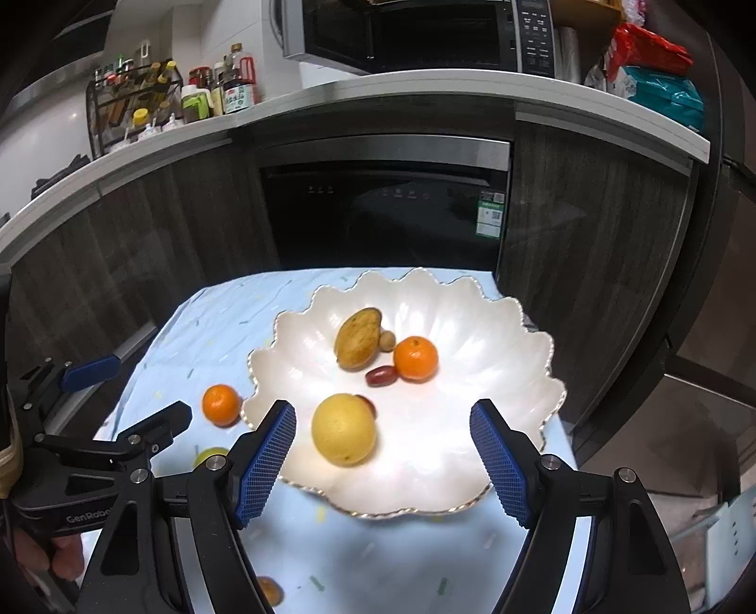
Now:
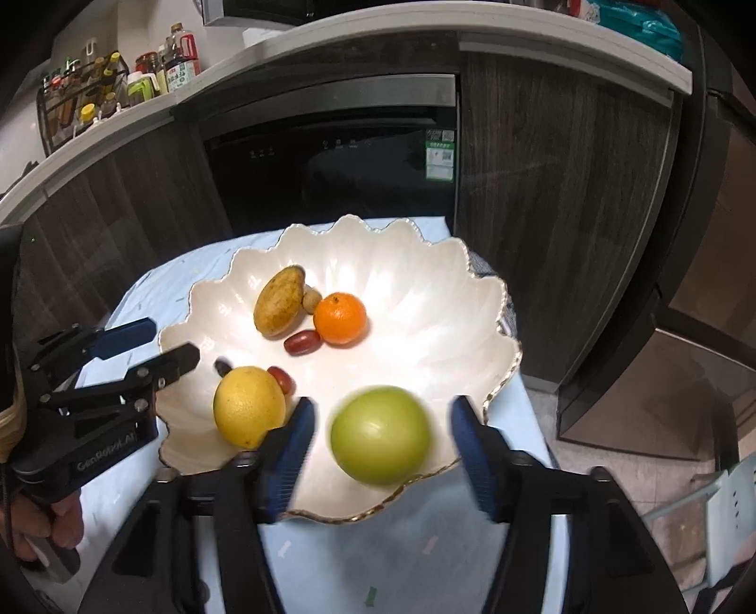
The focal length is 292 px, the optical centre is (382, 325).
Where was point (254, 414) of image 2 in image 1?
[359, 434]
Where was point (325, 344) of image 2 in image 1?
[400, 378]
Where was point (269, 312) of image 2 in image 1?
[354, 348]
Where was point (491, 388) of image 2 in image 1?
[543, 416]
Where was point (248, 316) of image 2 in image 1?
[329, 349]
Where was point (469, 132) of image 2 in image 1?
[517, 192]
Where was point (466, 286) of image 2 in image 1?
[521, 338]
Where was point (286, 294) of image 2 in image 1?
[368, 333]
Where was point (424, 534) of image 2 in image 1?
[487, 531]
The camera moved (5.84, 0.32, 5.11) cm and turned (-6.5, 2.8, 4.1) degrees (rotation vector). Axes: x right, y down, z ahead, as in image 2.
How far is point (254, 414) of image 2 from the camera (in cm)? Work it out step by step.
In image 1: (359, 434)
Lens distortion: too large to triangulate
Depth by eye ≈ 16.6 cm
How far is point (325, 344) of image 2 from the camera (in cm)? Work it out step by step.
In image 1: (400, 378)
Lens distortion: small
With the camera's turn undone = (400, 378) rotated by (6.5, -2.8, -4.1) degrees = (388, 343)
Parallax in x = 388 - 325 = 63 px
Pixels from centre = 388 - 382 = 6 px
Depth = (focal length · move right - pixels from centre · move ahead) / parallax = (292 · 5.84 - 6 · 5.11) / 63 = (1705.28 - 30.66) / 63 = 1674.62 / 63 = 26.6 cm
